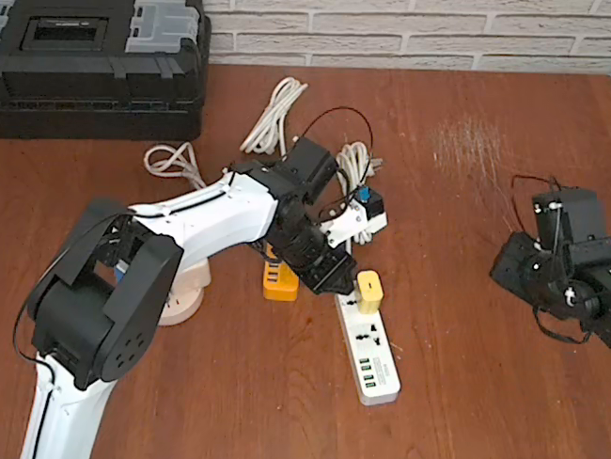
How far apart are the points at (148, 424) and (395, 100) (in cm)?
66.7
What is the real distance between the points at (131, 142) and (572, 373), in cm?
73.3
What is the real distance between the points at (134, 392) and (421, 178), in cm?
54.1
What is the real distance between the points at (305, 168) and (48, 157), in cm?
50.6
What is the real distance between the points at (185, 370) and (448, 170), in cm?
51.5
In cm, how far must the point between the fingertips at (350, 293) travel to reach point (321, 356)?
9.1
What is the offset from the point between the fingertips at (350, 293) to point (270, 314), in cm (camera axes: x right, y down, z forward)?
-10.9, 3.3, 1.8
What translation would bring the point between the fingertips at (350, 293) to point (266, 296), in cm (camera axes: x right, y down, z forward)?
-11.4, 0.9, 2.4
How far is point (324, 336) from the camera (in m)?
0.930
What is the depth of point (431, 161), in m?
1.115
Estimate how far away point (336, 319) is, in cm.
93.4
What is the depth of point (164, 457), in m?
0.825
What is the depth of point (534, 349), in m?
0.919
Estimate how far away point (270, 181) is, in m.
0.740
